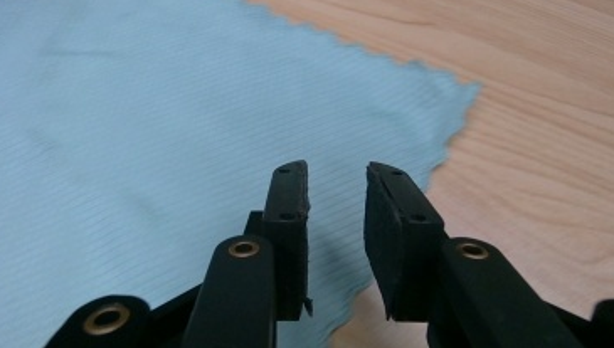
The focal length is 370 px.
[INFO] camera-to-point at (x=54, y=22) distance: 182 millimeters
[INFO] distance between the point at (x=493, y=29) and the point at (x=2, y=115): 225 millimeters
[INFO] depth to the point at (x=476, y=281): 61 millimeters
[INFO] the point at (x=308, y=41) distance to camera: 174 millimeters
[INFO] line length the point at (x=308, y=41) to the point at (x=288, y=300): 133 millimeters
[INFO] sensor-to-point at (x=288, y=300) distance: 76 millimeters
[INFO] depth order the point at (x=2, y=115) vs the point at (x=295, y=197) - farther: the point at (x=2, y=115)
